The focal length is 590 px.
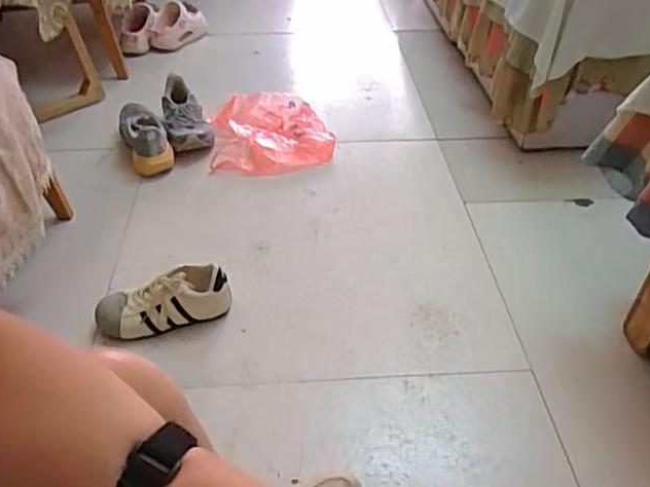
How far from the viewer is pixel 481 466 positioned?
89.0 centimetres

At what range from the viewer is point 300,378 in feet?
3.341

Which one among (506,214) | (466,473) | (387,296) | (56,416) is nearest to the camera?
(56,416)

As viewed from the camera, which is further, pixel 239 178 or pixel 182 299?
pixel 239 178

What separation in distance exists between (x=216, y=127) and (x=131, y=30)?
0.679 metres

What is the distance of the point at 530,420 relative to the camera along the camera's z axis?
94.9 centimetres

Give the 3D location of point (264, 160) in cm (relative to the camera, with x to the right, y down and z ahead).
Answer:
(-15.2, -21.0, 149.0)

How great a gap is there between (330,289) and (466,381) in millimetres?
320

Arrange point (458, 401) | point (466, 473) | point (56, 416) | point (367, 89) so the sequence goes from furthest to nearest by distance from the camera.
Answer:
point (367, 89)
point (458, 401)
point (466, 473)
point (56, 416)

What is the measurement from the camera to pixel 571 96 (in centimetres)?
134.0

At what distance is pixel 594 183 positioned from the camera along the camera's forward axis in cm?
133.1

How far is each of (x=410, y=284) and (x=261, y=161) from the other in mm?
536

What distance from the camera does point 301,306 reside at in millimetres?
1143

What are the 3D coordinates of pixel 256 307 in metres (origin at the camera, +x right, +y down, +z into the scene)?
(-0.132, 0.124, 1.135)

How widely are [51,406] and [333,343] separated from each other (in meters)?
0.782

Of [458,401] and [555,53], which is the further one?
[555,53]

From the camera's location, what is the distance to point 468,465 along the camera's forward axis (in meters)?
0.888

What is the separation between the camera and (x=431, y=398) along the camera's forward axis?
99.8 cm

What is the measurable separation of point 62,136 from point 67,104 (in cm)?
11.6

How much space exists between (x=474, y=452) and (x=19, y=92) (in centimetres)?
105.0

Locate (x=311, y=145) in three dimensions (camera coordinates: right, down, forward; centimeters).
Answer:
(-3.5, -24.9, 149.6)

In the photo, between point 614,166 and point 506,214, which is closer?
point 614,166

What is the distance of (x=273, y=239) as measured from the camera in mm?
1282
